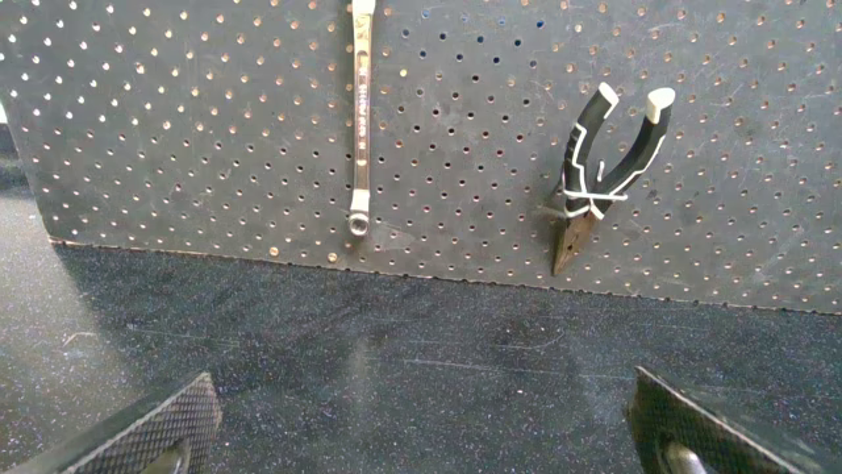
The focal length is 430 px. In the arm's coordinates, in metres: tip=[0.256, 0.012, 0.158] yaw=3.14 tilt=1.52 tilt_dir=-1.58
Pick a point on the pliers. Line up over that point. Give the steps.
Pliers: pixel (588, 202)
Going straight down, the gripper lands: below the image
Offset right in the image ~ 0.119 m
Offset up in the image ~ 0.221 m
Image right, in the arm's axes = (cos(yaw), sin(yaw)) = (cos(3.14), sin(3.14)) = (-1.000, 0.002)
Image up, in the arm's axes = (-sin(yaw), cos(yaw)) = (-0.002, -1.000)
Move = offset right * image right + offset up * image up = 0.119 * (-1.000, 0.002) + 0.221 * (-0.002, -1.000) = (-0.119, -0.221) m
Goal = tip + move = (0.256, 0.012) + (-0.119, -0.221) = (0.137, -0.209) m
Distance to move = sqrt((-0.119)**2 + (-0.221)**2) = 0.251 m
Lined up to begin with (within 0.02 m)? 0.251 >= 0.02, so no
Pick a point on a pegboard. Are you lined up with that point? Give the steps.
Pegboard: pixel (179, 99)
Going straight down, the gripper lands: below the image
Offset right in the image ~ -0.194 m
Offset up in the image ~ 0.257 m
Image right, in the arm's axes = (cos(yaw), sin(yaw)) = (cos(3.14), sin(3.14)) = (-1.000, 0.002)
Image up, in the arm's axes = (-sin(yaw), cos(yaw)) = (-0.002, -1.000)
Move = offset right * image right + offset up * image up = -0.194 * (-1.000, 0.002) + 0.257 * (-0.002, -1.000) = (0.193, -0.257) m
Goal = tip + move = (0.256, 0.012) + (0.193, -0.257) = (0.449, -0.245) m
Distance to move = sqrt(0.193**2 + (-0.257)**2) = 0.321 m
Lined up (within 0.02 m)? 0.321 >= 0.02, so no
